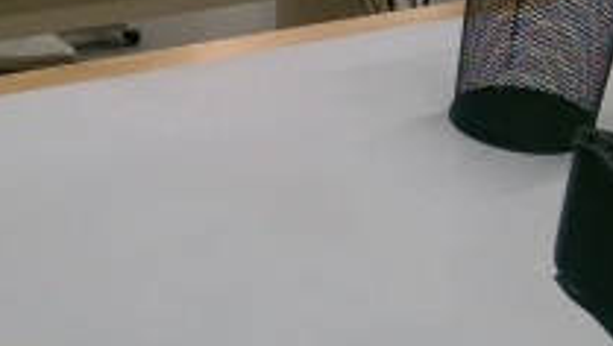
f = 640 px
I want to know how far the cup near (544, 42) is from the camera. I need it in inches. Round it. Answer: 14 in
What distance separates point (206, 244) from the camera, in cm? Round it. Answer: 30 cm
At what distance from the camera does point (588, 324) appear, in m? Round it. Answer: 0.27 m
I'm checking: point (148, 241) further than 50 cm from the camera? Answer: no
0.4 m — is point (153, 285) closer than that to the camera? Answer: yes
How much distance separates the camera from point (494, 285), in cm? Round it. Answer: 29 cm
